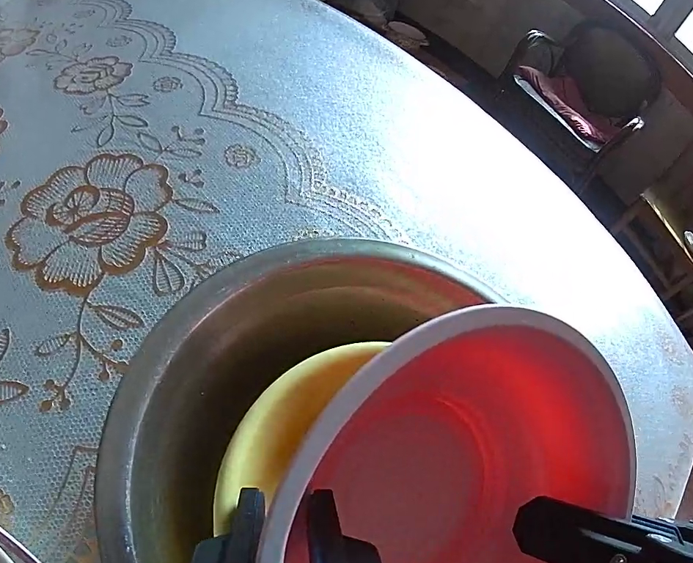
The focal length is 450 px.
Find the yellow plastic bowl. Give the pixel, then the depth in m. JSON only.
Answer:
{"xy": [278, 412], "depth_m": 0.128}

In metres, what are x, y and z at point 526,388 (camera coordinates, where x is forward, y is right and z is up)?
(0.134, 0.058, -0.031)

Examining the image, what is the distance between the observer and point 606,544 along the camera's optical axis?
0.091 meters

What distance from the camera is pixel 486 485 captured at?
142 mm

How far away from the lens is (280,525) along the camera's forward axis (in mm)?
76

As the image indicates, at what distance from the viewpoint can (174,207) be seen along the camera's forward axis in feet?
0.703

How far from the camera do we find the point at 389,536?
0.131 metres

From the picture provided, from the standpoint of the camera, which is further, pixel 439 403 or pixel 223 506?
pixel 439 403

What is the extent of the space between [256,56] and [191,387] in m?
0.291

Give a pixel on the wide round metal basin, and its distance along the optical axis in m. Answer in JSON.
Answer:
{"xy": [154, 384], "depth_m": 0.112}

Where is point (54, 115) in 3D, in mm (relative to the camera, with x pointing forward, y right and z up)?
(233, -177, 119)

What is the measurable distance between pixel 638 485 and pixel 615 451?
15.5 cm

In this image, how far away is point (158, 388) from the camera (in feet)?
0.369

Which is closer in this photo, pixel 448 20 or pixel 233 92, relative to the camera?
pixel 233 92

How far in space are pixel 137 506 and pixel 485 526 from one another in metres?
0.117

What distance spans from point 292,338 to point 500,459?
0.085 metres

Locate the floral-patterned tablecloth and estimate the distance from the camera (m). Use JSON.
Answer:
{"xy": [110, 114], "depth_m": 0.244}

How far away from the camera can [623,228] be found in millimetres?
1598

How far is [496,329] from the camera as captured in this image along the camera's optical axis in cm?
11.2

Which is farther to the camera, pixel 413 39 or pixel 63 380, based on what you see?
pixel 413 39
